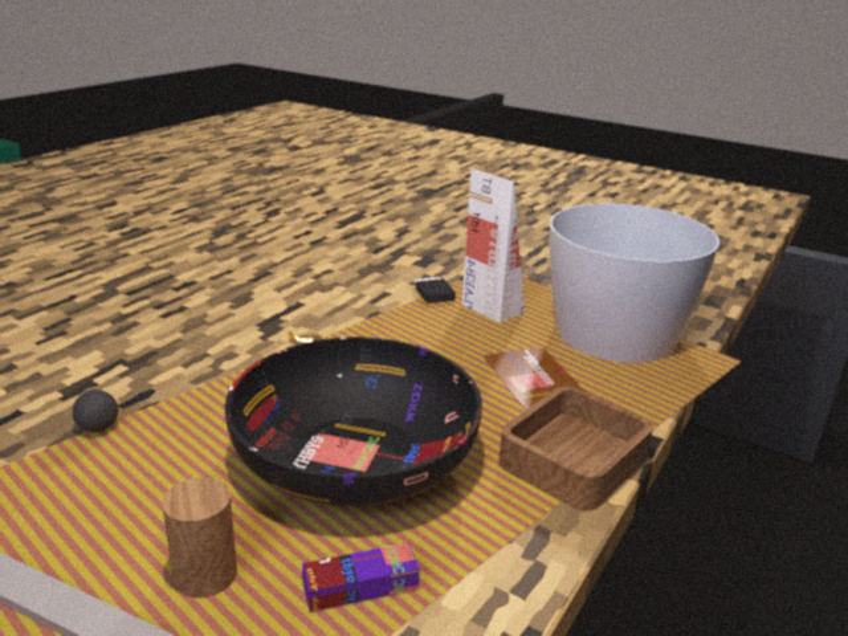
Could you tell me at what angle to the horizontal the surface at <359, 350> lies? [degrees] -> 82
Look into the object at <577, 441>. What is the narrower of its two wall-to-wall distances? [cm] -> 6.1
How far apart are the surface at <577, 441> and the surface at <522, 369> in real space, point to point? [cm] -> 10.3
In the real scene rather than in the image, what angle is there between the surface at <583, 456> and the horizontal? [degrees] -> 0
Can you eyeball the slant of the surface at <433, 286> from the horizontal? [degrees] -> 1
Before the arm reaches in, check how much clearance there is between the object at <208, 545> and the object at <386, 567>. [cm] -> 3.5
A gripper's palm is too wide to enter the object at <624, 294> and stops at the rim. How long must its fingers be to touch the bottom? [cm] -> 8.6
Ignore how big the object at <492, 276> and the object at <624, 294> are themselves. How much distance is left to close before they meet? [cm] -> 2.6
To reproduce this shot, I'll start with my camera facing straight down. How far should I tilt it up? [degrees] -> 63
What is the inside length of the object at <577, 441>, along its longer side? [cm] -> 7.2
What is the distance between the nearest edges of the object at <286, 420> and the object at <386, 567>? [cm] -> 2.6
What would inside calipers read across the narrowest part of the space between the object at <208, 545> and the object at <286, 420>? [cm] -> 3.0
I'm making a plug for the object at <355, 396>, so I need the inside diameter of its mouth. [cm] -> 14.9
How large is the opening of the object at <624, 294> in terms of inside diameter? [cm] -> 12.9
